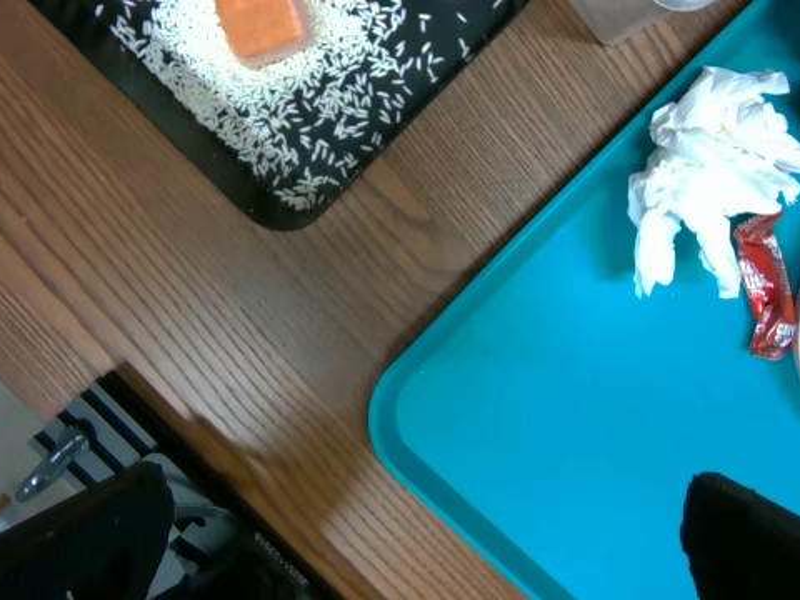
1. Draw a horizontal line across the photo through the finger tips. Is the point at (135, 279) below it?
No.
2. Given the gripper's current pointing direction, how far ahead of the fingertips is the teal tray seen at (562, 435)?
It's 7.3 in.
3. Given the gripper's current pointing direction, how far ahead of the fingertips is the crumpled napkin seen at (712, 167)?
It's 7.3 in.
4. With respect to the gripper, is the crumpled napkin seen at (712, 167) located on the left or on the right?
Right, no doubt.
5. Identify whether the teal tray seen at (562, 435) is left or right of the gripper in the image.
Right, that's it.
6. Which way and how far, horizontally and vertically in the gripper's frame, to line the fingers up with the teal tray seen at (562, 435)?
It's 3.2 in right and 5.6 in down.
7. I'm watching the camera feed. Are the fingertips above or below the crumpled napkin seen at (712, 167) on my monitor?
In the image, the fingertips are below the crumpled napkin seen at (712, 167).
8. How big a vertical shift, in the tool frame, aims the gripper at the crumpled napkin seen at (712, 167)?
0.7 in up in the wrist view.
